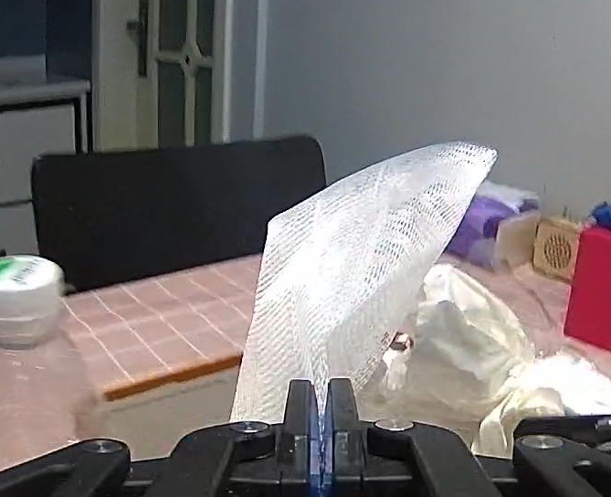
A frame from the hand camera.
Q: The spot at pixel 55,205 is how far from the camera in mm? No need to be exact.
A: Around 810 mm.
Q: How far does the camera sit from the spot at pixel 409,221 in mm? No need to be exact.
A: Around 169 mm.
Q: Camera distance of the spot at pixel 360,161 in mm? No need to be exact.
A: Around 1187 mm.
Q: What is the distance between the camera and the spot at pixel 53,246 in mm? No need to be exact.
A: Around 809 mm.
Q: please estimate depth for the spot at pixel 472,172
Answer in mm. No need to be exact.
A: Around 170 mm.
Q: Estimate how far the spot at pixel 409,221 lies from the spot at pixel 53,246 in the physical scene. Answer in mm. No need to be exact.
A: Around 723 mm.
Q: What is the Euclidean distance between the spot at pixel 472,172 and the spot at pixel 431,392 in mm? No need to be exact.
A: Around 98 mm.
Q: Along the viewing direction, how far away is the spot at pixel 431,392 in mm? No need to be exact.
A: Around 238 mm.
